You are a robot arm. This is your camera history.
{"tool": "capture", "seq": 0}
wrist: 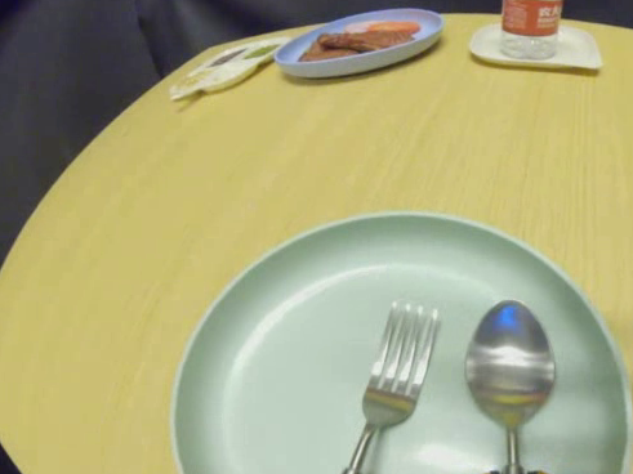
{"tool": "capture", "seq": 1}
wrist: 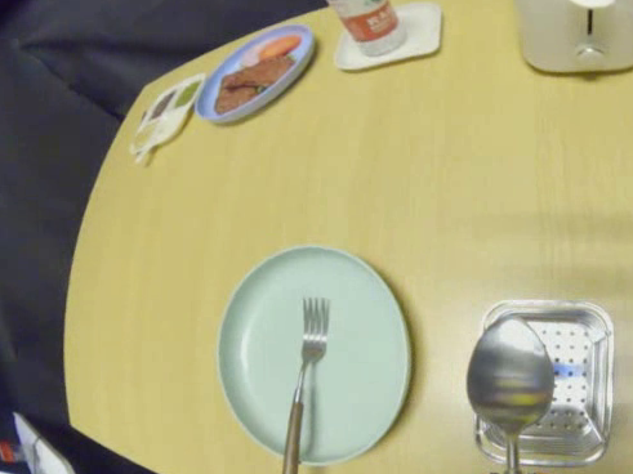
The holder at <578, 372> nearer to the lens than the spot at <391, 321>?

yes

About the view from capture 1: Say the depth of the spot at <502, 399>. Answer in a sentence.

The depth of the spot at <502, 399> is 0.137 m.

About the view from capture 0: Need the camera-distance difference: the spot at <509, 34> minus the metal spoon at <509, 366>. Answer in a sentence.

How much farther the spot at <509, 34> is than the metal spoon at <509, 366> from the camera: 0.208 m.

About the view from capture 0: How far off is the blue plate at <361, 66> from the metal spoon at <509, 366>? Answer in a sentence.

The 3D distance between the metal spoon at <509, 366> and the blue plate at <361, 66> comes to 0.363 m.

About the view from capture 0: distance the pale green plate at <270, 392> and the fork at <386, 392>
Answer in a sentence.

The pale green plate at <270, 392> and the fork at <386, 392> sit about 0.058 m from each other.

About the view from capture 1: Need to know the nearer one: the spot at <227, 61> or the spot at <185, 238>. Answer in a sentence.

Of the spot at <227, 61> and the spot at <185, 238>, the shallower in depth is the spot at <185, 238>.

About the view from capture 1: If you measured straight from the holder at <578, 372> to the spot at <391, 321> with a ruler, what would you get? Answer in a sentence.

Measured point to point, the holder at <578, 372> and the spot at <391, 321> are 0.154 m apart.

